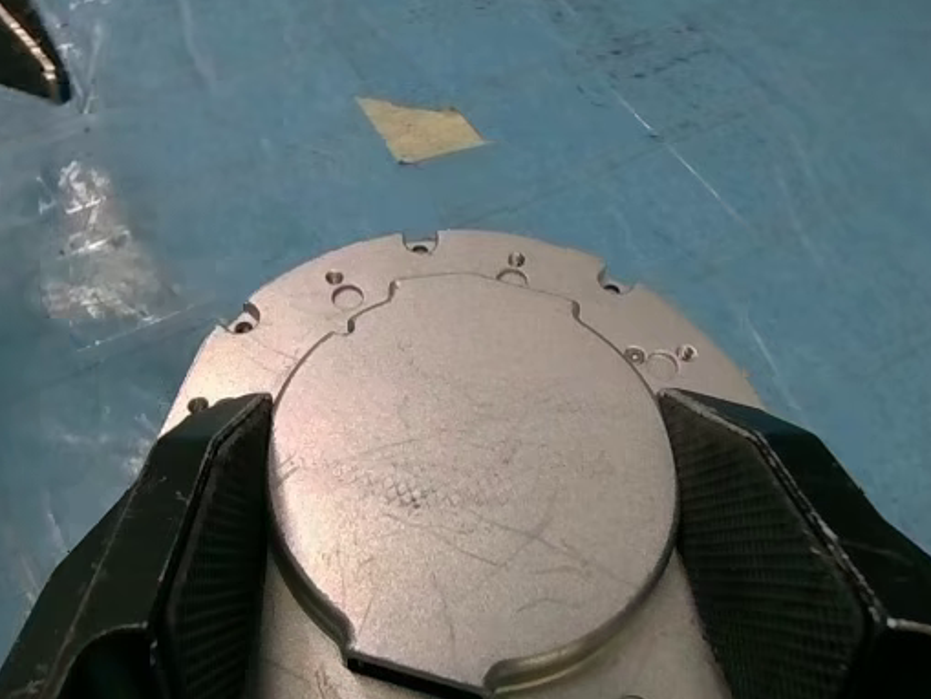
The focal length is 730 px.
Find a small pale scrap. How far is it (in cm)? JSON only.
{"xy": [417, 136], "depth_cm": 19.4}
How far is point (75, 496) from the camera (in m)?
0.137
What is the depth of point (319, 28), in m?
0.219
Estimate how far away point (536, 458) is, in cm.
9.2
